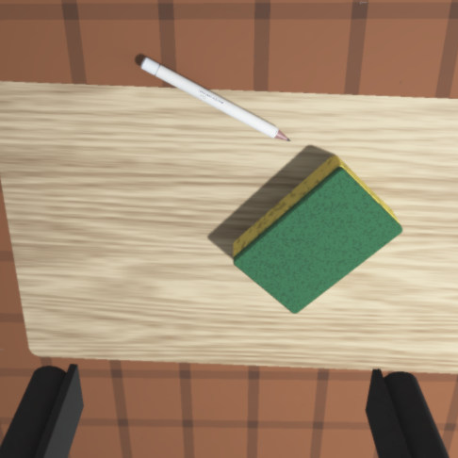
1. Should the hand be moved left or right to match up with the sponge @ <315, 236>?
right
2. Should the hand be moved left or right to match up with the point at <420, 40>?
right
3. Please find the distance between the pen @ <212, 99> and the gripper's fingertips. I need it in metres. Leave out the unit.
0.220
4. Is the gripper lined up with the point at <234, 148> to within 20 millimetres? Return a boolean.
false
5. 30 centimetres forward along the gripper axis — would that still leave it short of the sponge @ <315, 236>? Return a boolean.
false
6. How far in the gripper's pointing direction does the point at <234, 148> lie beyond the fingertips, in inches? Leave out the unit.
8.9
